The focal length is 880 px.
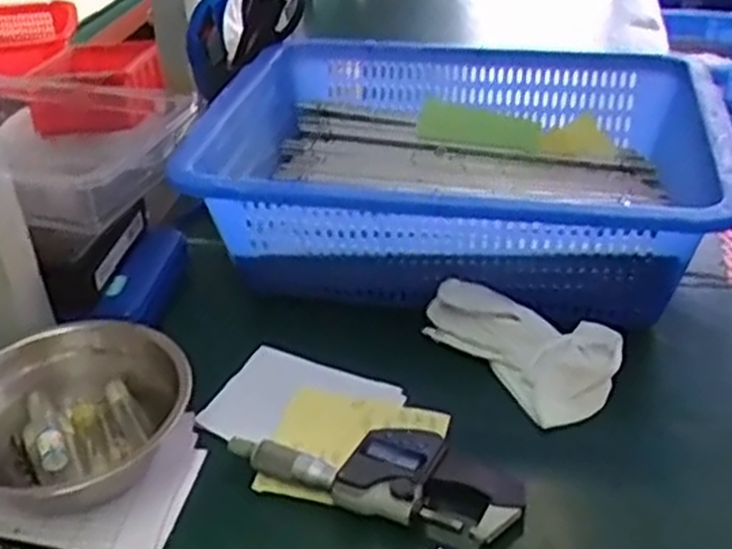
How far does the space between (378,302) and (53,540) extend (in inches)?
9.48

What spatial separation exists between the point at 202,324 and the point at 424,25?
2186 millimetres

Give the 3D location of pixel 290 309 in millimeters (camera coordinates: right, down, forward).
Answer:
(-50, 24, 588)

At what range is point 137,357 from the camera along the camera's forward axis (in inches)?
19.68

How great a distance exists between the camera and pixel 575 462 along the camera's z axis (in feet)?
1.596

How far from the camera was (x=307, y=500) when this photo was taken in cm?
46.4

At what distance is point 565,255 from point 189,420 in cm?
24.1

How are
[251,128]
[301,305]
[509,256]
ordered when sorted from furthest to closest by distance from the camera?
1. [251,128]
2. [301,305]
3. [509,256]

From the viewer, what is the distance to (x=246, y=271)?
595mm

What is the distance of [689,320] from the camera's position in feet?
1.818

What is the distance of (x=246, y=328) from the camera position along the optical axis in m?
0.576

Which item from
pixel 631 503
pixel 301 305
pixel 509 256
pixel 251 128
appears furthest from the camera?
pixel 251 128

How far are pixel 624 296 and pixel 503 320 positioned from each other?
0.259ft

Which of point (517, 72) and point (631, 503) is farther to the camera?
point (517, 72)

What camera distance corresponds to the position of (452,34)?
262.4 centimetres

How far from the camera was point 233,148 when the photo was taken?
0.620 metres

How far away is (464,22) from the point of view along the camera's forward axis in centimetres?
247.5

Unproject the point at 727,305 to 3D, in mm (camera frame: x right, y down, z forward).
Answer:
(238, 20, 568)

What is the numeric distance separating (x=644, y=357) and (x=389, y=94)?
31.0 cm

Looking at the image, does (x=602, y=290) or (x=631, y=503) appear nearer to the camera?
(x=631, y=503)

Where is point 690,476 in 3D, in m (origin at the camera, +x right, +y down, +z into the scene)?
(0.179, 0.111, 0.476)

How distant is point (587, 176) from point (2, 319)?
1.315 ft

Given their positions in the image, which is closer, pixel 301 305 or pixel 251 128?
pixel 301 305
